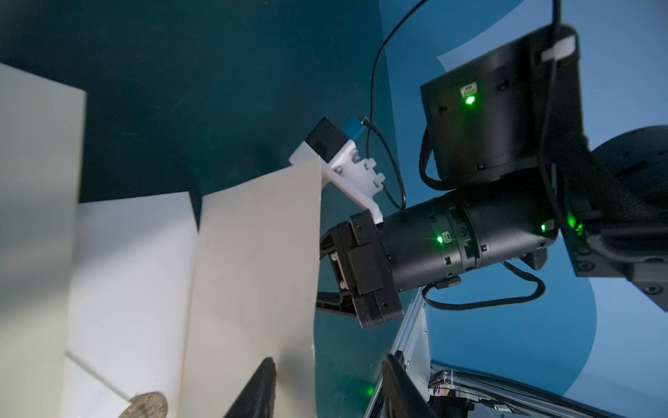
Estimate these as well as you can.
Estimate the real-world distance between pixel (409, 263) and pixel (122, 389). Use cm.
17.4 centimetres

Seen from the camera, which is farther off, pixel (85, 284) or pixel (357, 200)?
pixel (357, 200)

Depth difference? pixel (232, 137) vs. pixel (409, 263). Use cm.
2.3 centimetres

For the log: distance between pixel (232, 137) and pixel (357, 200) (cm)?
10.3 centimetres

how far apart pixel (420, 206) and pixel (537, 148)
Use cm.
6.5 centimetres

